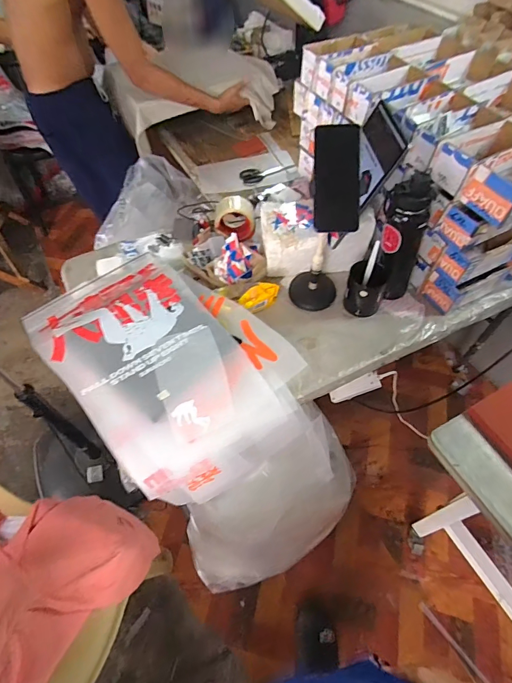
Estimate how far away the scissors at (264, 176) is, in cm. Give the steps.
Edge pixels: (239, 178), (297, 173)
Physical span across the view ~ 18.4 cm
Apparent span = sqrt((297 - 239)**2 + (178 - 173)**2) = 58 px
Focal length ~ 380 px
Depth = focal length * physical span / apparent span = 380 * 18.4 / 58 = 120.6 cm
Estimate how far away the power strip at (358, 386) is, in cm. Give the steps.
Edge pixels: (329, 397), (380, 378)
Physical span across the view ~ 12.6 cm
Apparent span = sqrt((380 - 329)**2 + (397 - 378)**2) = 54 px
Depth = focal length * physical span / apparent span = 380 * 12.6 / 54 = 88.7 cm
